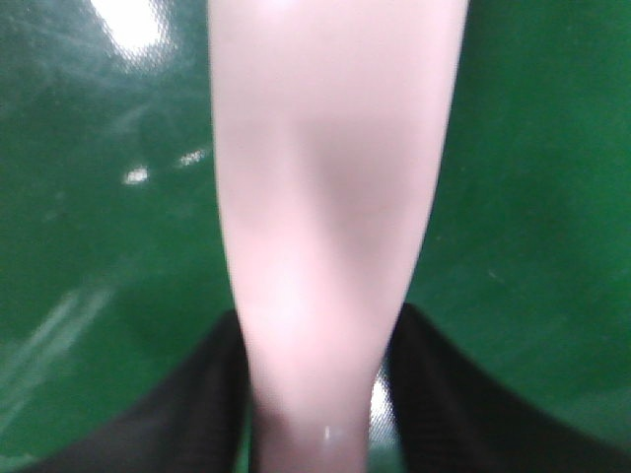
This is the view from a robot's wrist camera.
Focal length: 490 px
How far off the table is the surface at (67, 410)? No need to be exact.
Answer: 0.00 m
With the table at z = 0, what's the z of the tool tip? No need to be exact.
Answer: 0.04 m
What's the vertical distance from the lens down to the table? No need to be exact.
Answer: 0.14 m
